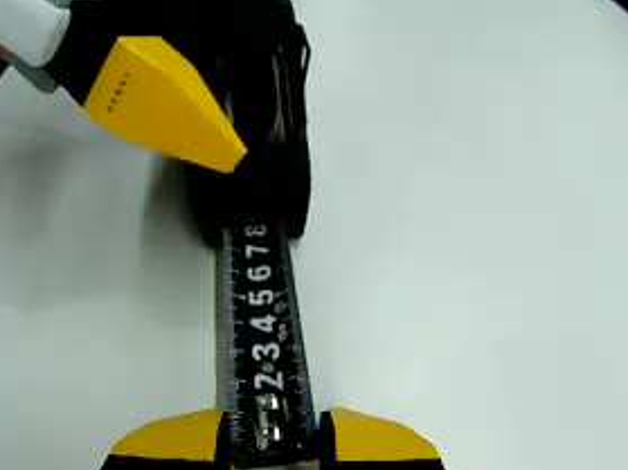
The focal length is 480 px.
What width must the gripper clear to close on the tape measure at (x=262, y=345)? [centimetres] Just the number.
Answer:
2.3
